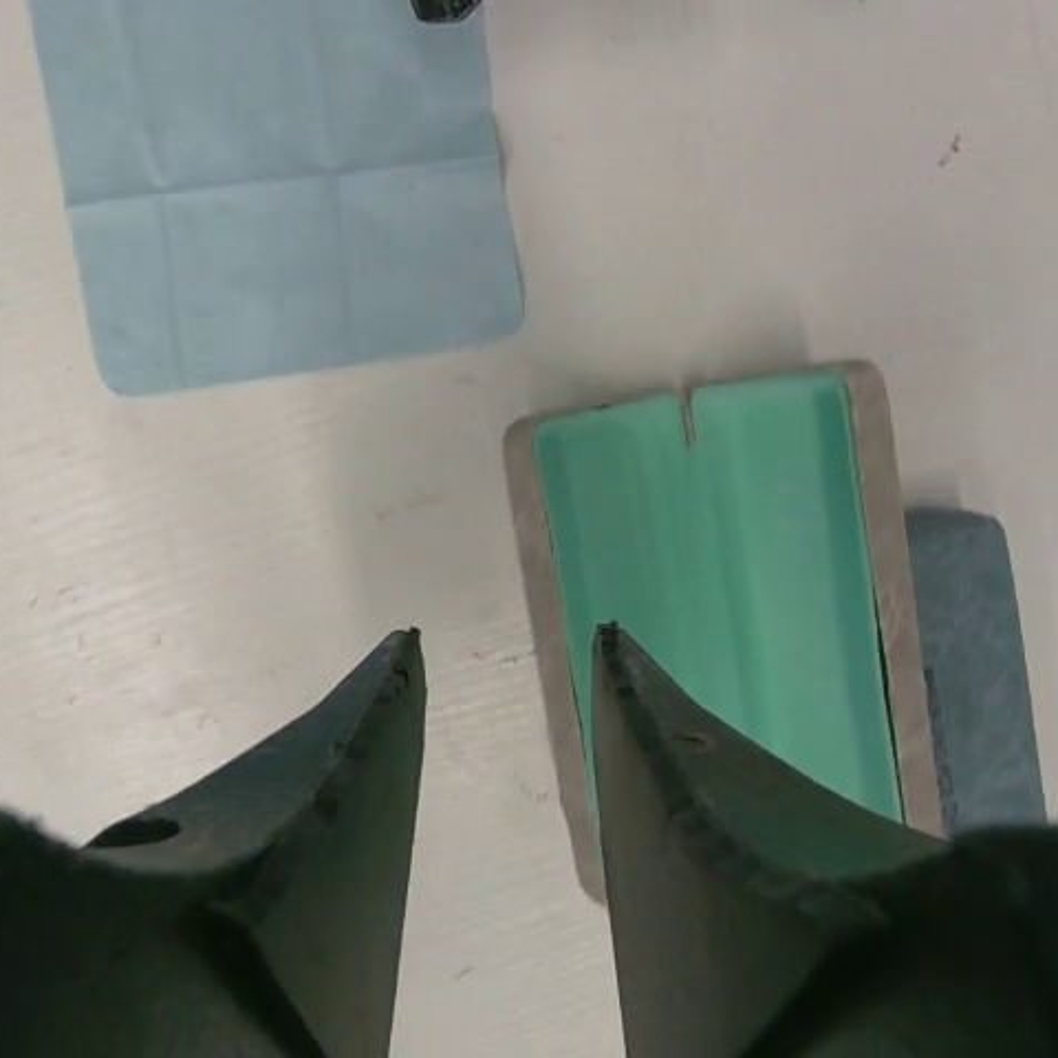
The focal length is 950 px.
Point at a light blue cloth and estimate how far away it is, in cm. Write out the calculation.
Location: (276, 137)
Edge pixels: (66, 201), (495, 136)
Apparent span = √((495 − 66)² + (201 − 136)²) = 434 px
Real span ≈ 13.8 cm
Depth = focal length × real span ÷ apparent span = 950 × 13.8 ÷ 434 = 30.2 cm
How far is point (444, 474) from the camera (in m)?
0.322
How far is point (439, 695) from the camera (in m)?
0.332
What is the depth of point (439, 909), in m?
0.343
